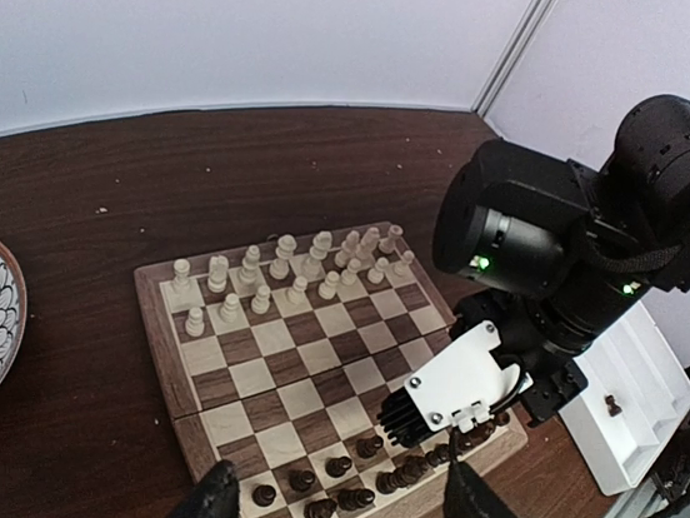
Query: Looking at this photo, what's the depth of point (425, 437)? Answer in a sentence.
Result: I'd say 0.233 m.
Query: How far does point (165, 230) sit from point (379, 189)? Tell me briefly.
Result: Close to 0.286 m.
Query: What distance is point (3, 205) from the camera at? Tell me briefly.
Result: About 0.358 m.
